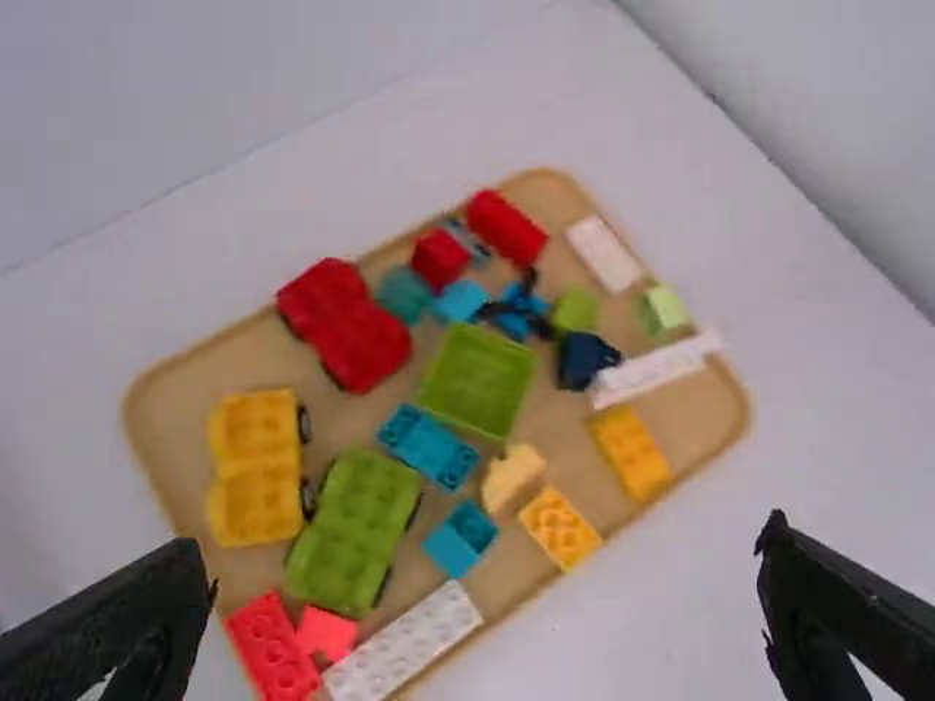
Q1. Does the part of the wooden tray near (x=168, y=371) fall inside the right half of the frame?
[1] no
[2] yes
A1. 1

Q2. Suppose the wooden tray near (x=168, y=371) gets nudged to the right in the picture; would it end up more centred?
[1] yes
[2] no
A2. 1

